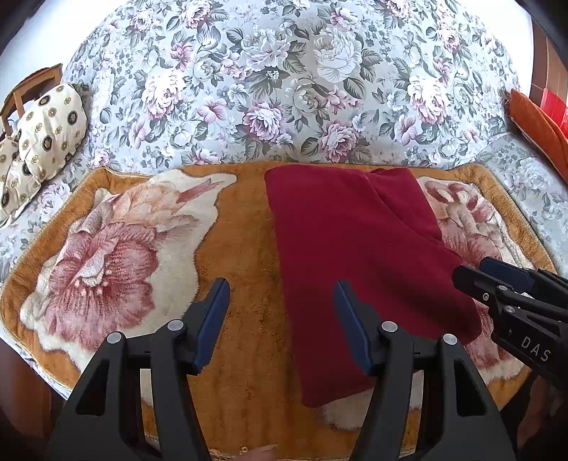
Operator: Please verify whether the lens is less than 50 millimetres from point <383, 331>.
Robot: no
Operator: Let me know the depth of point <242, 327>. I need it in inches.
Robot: 7.8 inches
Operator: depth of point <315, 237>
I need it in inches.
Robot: 7.7 inches
